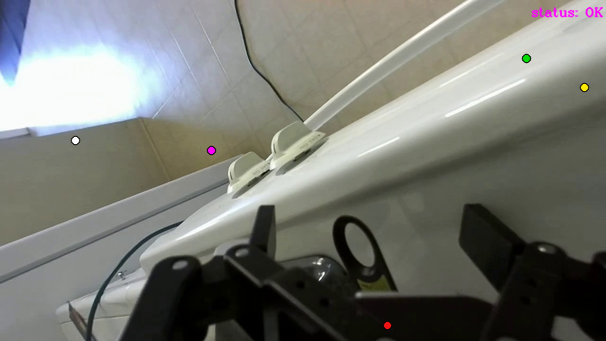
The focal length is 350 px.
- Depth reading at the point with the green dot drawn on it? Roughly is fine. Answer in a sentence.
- It's roughly 14 centimetres from the lens.
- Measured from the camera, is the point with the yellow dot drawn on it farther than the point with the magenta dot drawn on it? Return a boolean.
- false
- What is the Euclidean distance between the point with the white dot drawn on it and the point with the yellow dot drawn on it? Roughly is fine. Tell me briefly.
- roughly 255 centimetres
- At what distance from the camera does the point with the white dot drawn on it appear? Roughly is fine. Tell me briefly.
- About 216 centimetres.
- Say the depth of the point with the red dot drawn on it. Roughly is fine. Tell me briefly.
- Looks like 8 centimetres.
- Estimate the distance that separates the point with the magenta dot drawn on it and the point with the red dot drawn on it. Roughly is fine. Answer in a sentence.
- That's roughly 203 centimetres.
